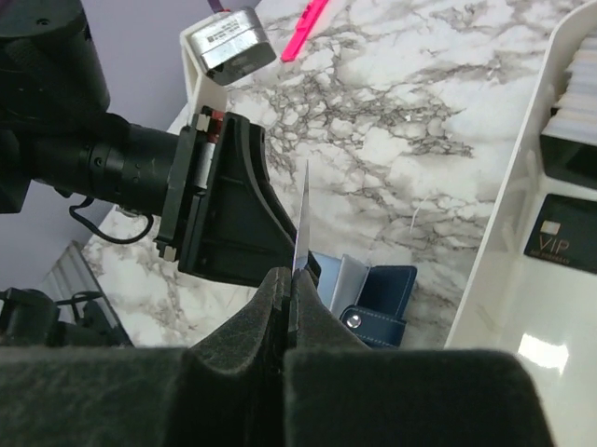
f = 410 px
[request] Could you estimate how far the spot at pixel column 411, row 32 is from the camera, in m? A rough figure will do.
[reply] 0.48 metres
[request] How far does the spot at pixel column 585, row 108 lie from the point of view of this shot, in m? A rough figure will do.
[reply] 0.26 metres
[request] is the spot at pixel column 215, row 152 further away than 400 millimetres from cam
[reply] no
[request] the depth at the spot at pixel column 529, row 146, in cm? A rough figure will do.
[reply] 26 centimetres
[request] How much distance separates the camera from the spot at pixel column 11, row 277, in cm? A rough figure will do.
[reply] 72 centimetres
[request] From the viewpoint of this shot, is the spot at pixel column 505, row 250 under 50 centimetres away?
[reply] yes
